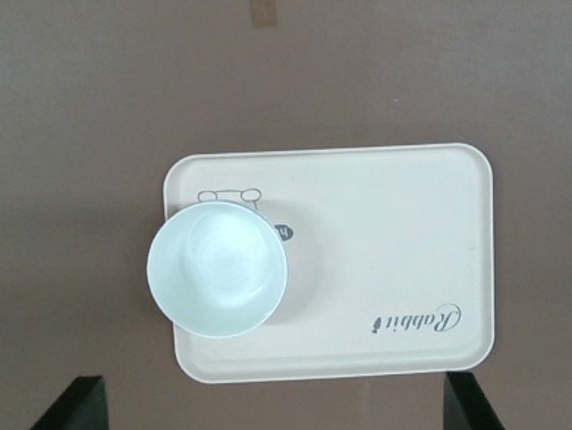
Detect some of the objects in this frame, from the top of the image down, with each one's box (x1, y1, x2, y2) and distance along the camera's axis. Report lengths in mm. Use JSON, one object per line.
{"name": "white rectangular tray", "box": [164, 144, 494, 383], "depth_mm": 543}
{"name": "white bowl", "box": [147, 201, 287, 338], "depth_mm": 526}

